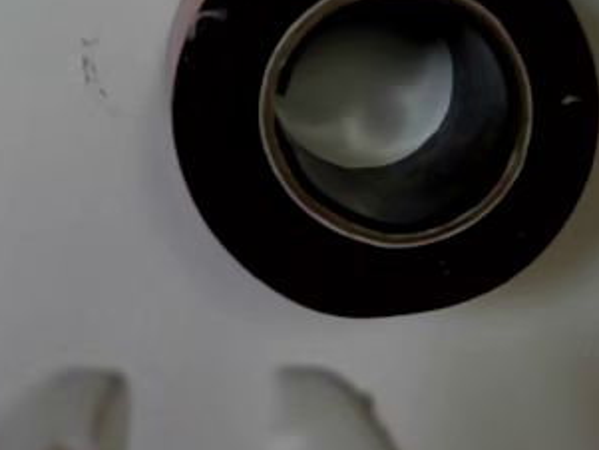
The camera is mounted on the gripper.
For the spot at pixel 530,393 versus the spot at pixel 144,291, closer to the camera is the spot at pixel 144,291.
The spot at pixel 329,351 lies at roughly 18.5cm from the camera.
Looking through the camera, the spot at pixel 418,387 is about 19.3cm away.
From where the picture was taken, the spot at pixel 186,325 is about 17.3cm away.
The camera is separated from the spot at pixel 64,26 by 16.9cm.
